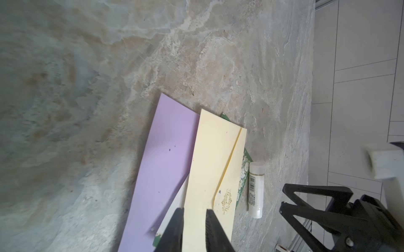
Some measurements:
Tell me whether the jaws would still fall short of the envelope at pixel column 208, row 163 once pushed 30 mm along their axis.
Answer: yes
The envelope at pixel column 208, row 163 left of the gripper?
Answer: no
